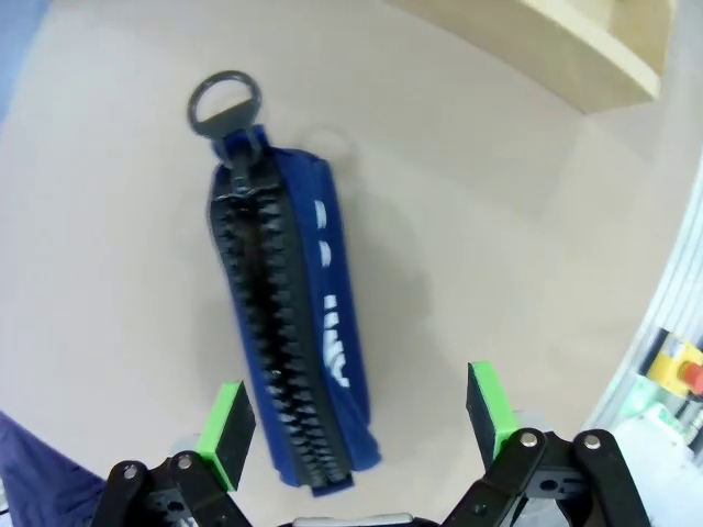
[request] Estimate, in the real 3D scene, the distance from the surface at (335, 499) to the surface at (305, 108). No need to be exact. Say it as you would aloud.
[reply] three hundred twenty-three millimetres
[request] What's nearer the camera in this picture, the surface at (335, 499) or the surface at (305, 108)?
[reply] the surface at (305, 108)
[request] Distance from camera: which is greater, the surface at (674, 307) or the surface at (453, 137)?
[reply] the surface at (674, 307)
[request] what is distance between the surface at (456, 400) and the surface at (151, 59)
No need to be exact. Say it as you would aloud.
[reply] three hundred fifty-four millimetres
[request] distance camera the surface at (151, 59)
No need to be exact. Say it as you would aloud.
[reply] two hundred thirty-seven millimetres
[request] What's the depth of the surface at (456, 400) in this frame? No need to be exact. Say it as you would aloud.
[reply] three hundred four millimetres
